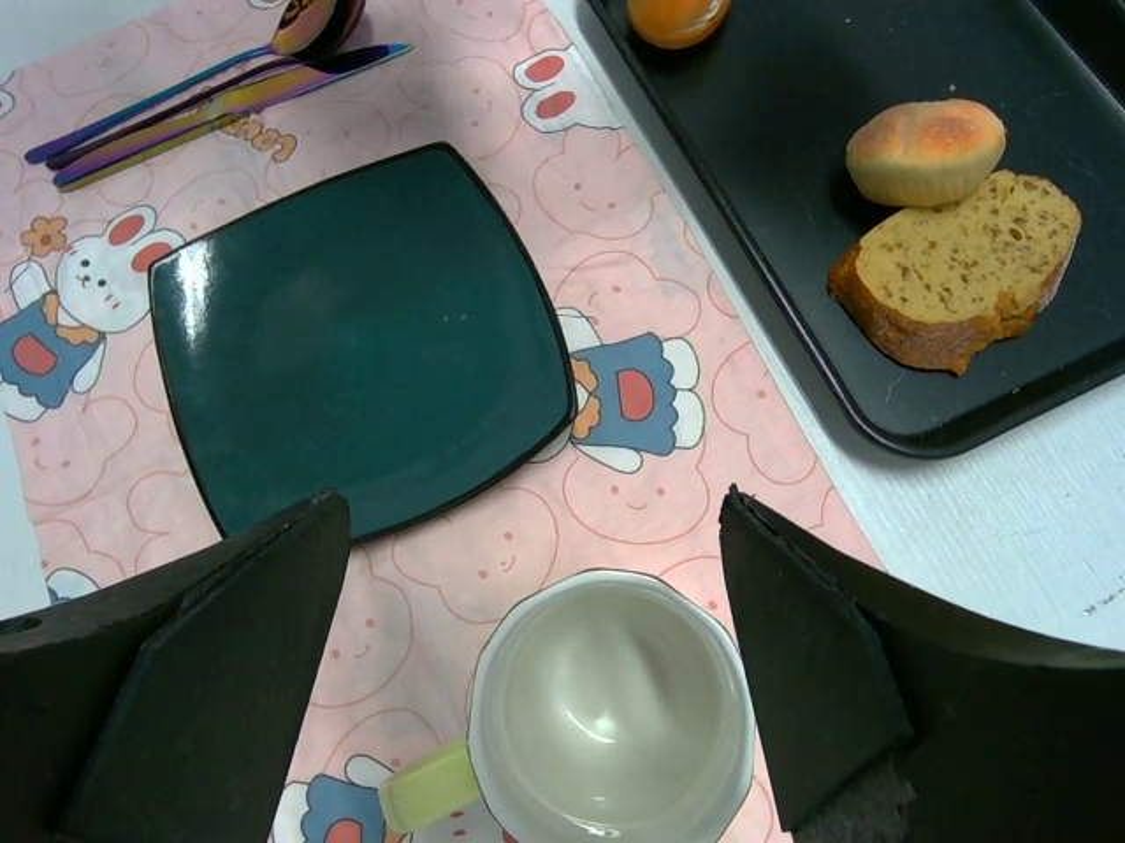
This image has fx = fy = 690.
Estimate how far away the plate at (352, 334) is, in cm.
33.1
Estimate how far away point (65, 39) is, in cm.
42.1
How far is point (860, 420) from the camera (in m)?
0.30
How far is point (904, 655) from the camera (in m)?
0.07
